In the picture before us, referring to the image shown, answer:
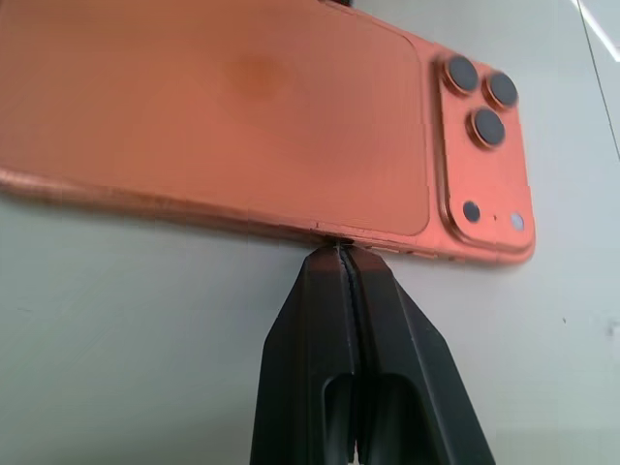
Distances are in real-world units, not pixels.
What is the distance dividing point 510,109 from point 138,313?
0.13 meters

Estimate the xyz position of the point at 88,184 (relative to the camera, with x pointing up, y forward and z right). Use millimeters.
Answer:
(9, 75, -43)

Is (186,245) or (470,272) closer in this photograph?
(186,245)

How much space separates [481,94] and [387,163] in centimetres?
5.0

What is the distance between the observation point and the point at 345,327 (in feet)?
0.21

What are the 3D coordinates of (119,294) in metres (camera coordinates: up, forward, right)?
(-0.013, 0.082, -0.040)

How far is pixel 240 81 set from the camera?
91 millimetres

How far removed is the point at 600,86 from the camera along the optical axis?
0.625ft

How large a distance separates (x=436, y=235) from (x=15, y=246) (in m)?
0.10

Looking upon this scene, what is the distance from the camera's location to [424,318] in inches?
2.67

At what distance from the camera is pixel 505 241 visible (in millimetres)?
111

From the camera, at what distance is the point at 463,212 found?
0.11 m

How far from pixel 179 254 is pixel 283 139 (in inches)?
1.42

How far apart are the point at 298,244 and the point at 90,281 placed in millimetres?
47

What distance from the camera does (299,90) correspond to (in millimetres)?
97

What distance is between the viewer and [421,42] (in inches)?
4.73

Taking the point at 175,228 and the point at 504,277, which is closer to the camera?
the point at 175,228

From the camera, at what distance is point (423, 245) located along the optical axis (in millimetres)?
101

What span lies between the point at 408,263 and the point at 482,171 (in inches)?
1.47

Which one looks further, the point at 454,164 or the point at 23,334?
the point at 454,164

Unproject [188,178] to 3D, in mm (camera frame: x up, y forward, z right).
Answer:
(11, 82, -25)
